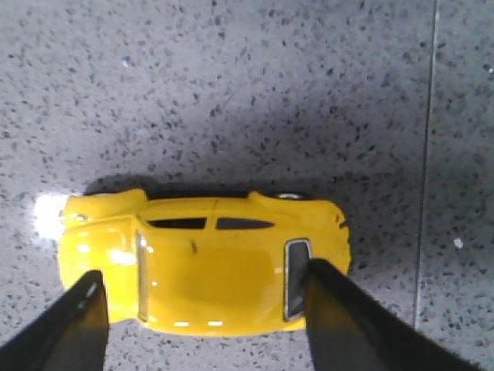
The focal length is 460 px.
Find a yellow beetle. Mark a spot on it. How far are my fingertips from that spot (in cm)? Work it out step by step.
Where the fingertips would meet: pixel (213, 300), depth ≈ 11.7 cm
Yellow beetle: pixel (203, 266), depth ≈ 14.1 cm
Forward = object depth − fingertip depth = 14.1 − 11.7 = 2.4 cm
Right of the fingertips ≈ -0.3 cm
Down from the fingertips ≈ -0.4 cm
Total distance = √(forward² + right² + down²) = √(2.4² + (-0.3)² + (-0.4)²) = 2.5 cm
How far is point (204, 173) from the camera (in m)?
0.17
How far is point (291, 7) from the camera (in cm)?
16.5
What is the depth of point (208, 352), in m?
0.18
